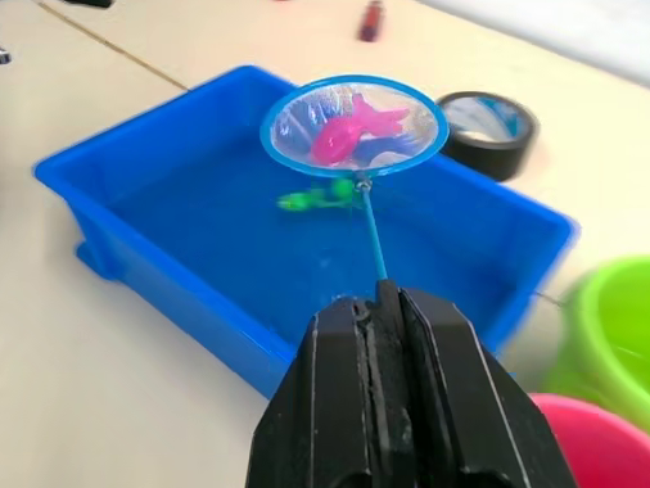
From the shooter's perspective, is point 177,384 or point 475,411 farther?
point 177,384

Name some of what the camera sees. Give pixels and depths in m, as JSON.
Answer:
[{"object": "pink toy fish", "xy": [352, 129], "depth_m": 0.222}]

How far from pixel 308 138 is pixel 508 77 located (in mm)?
415

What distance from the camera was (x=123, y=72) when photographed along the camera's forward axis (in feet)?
1.726

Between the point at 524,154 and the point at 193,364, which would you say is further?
the point at 524,154

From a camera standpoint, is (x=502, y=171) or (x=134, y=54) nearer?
(x=502, y=171)

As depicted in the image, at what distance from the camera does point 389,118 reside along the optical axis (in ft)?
0.718

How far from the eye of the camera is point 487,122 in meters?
0.443

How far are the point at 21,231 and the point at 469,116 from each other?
1.205 feet

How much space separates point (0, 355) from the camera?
0.984ft

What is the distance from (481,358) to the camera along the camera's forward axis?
6.7cm

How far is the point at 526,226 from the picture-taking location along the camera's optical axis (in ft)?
0.992

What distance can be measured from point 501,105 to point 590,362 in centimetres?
28.8

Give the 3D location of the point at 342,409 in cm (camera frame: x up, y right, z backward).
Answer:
(-2.0, 0.2, -6.0)

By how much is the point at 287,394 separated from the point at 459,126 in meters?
0.401

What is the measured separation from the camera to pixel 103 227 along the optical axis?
292mm

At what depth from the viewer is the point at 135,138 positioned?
13.89 inches

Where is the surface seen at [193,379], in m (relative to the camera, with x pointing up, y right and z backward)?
(-0.077, -0.075, -0.288)
